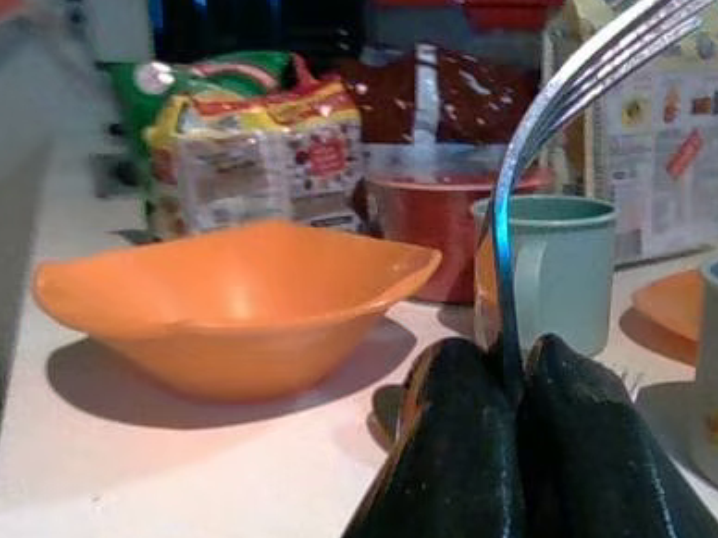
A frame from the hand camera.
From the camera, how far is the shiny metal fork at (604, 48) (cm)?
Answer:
Maybe 10.6 cm.
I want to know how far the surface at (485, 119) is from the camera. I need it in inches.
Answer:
Depth: 22.5 in.
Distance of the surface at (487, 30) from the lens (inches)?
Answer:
24.5 in, roughly.
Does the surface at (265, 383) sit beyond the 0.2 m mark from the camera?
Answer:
yes
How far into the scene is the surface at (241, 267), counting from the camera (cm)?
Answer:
The surface at (241, 267) sits about 46.5 cm away.
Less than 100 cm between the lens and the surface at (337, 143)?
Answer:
yes
